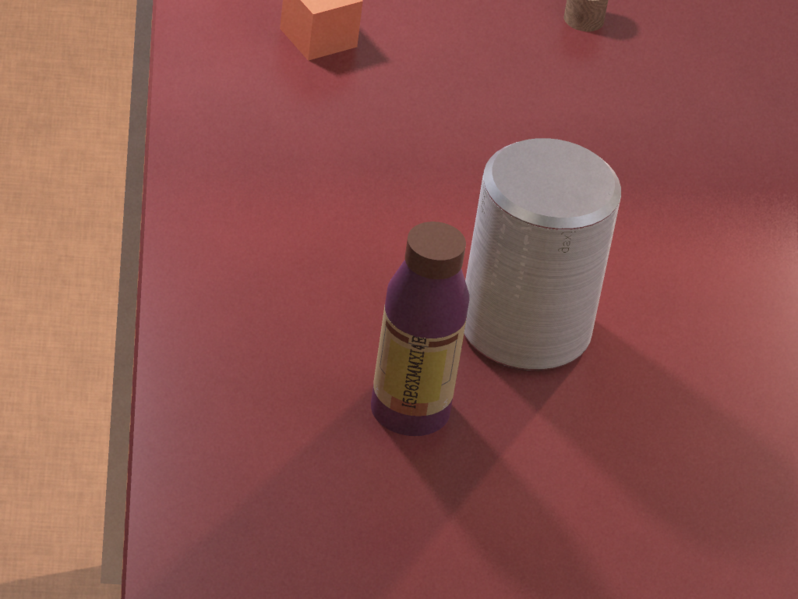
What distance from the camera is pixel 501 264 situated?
154.9 centimetres

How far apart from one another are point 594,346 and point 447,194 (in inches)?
5.73

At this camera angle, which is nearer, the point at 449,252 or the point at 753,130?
the point at 449,252

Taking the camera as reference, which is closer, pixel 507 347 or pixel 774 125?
pixel 507 347

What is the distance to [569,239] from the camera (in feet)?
5.015

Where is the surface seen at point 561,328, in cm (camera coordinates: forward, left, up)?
(157.3, -8.8, -1.6)

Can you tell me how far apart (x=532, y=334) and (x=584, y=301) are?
0.033m

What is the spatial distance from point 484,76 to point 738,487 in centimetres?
36.3

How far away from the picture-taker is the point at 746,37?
1850mm

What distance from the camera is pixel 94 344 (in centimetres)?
259.1

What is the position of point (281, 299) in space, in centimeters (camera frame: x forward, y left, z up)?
(161.6, 6.5, 0.0)

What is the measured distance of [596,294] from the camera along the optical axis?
1577 mm

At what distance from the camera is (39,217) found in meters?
2.711

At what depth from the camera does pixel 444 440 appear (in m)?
1.547

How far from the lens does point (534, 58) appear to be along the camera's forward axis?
1809mm

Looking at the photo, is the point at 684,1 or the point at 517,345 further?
the point at 684,1

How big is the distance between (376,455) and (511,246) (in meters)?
0.131

